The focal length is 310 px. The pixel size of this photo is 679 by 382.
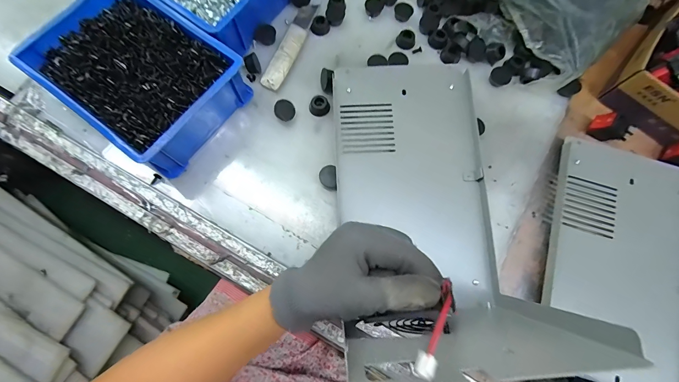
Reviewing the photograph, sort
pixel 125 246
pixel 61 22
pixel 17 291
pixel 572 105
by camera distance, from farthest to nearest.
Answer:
pixel 125 246, pixel 17 291, pixel 572 105, pixel 61 22

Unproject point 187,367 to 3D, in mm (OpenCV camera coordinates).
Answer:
(-126, 147, 256)

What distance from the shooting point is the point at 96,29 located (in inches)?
12.78

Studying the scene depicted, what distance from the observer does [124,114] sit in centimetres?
30.1

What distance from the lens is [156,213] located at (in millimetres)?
336

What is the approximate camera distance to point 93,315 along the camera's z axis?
651mm

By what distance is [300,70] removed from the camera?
1.258ft

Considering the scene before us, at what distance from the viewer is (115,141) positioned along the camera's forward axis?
289 mm

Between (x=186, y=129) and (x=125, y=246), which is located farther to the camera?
(x=125, y=246)

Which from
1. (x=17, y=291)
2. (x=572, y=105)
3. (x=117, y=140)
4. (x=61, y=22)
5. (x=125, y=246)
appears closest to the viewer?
(x=117, y=140)

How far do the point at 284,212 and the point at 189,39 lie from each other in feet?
0.684

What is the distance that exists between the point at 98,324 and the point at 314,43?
72.5 centimetres

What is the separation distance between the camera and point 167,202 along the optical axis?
340mm

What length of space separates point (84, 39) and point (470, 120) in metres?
0.418

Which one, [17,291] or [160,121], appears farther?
[17,291]

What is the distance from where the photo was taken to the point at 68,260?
70.0 cm

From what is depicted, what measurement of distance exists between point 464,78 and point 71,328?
0.846 m

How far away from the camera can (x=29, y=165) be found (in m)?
0.872

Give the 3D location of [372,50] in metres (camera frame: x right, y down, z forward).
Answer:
(0.043, -0.182, 0.401)

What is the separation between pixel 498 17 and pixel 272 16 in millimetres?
281

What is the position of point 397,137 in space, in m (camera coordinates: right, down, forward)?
(0.064, -0.059, 0.345)

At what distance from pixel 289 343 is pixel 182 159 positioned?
0.251m

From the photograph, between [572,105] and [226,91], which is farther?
[572,105]
